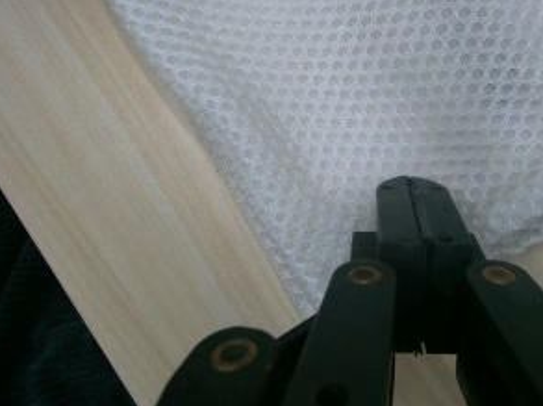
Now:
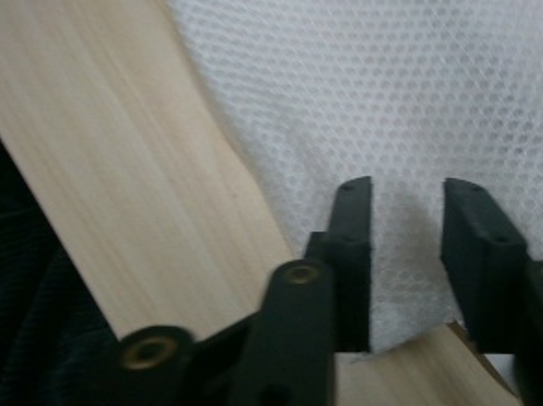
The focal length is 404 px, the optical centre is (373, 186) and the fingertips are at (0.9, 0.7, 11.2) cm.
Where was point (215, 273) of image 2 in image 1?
[198, 259]
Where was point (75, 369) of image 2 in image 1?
[52, 365]
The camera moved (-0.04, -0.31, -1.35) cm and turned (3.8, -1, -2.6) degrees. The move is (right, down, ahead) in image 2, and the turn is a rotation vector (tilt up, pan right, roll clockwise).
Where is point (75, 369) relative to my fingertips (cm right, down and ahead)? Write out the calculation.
Same point in image 1: (52, 365)
Lens distortion: small
Corrected for the turn = (52, 365) rotated by (-3.8, 1, 2.6) degrees = (45, 380)
Disparity in x = 45 - 75 = -30 px
Pixels from centre = 45 - 373 = -328 px
Depth = (focal length * move right - pixels from centre * move ahead) / disparity = (404 * (-0.04) - (-328) * (-1.35)) / (-30) = (-16.16 - 442.8) / (-30) = -458.96 / (-30) = 15.3 cm
Right of the camera = (x - centre x) * depth / focal length = (75 - 373) * 15.3 / 404 = -11.3 cm
Down from the camera = (y - centre y) * depth / focal length = (369 - 186) * 15.3 / 404 = 6.9 cm
Offset = (right, down, depth) - fingertips = (-11.3, 6.9, 15.3) - (0.9, 0.7, 11.2) = (-12.2, 6.2, 4.1) cm
Between the fingers? no
